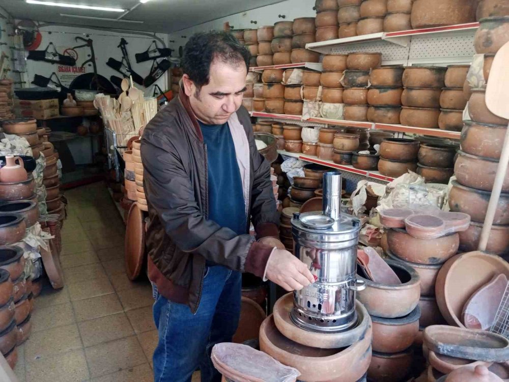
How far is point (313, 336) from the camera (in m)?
1.119
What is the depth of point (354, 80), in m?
3.385
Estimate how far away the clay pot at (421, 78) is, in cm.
275.4
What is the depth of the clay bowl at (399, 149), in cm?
294.3
